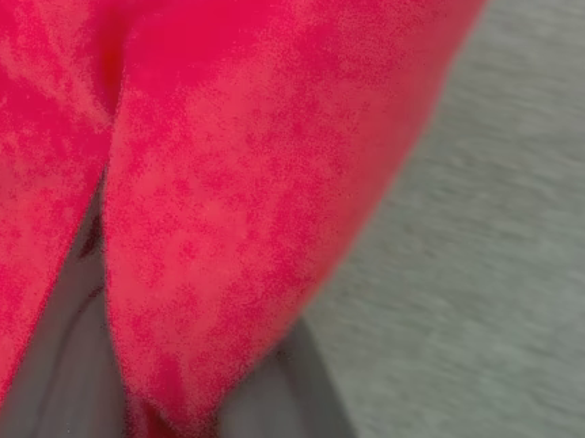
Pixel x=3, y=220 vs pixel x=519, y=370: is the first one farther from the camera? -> no
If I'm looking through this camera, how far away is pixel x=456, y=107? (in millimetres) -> about 138 millimetres
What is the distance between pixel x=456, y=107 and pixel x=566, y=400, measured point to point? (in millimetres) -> about 60 millimetres
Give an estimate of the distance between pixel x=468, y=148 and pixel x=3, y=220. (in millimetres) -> about 92 millimetres
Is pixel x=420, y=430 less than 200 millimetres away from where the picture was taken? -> yes
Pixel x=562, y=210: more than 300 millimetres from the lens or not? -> no
